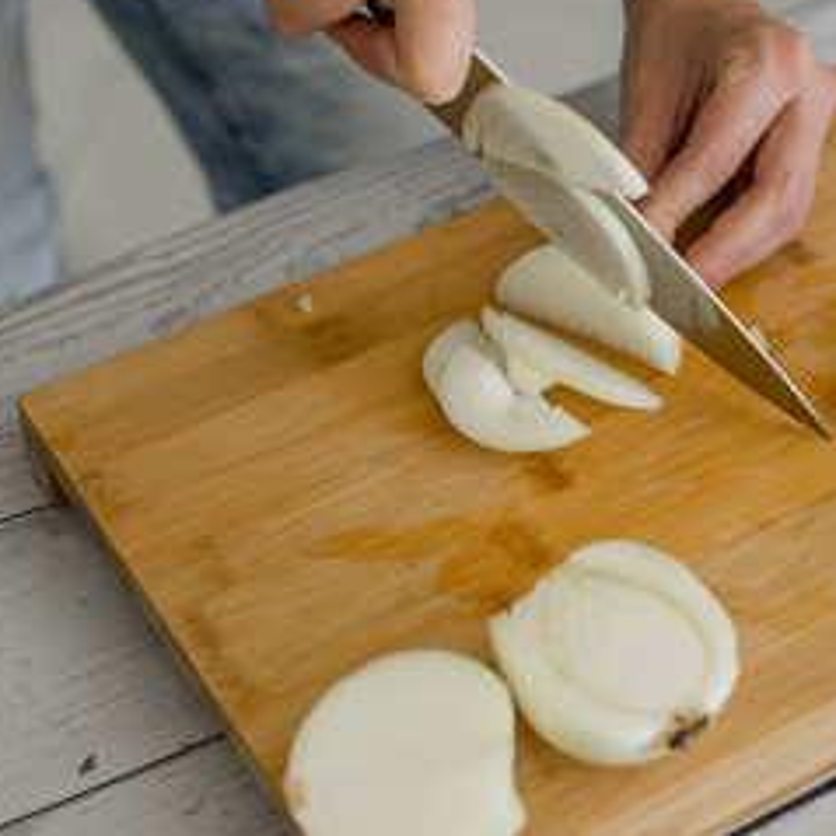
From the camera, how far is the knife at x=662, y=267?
~34.5in
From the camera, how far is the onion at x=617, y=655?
~31.1in
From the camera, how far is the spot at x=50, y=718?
~33.5in
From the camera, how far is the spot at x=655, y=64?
~39.4in
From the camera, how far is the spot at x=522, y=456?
~34.7in
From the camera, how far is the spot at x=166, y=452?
~35.0in
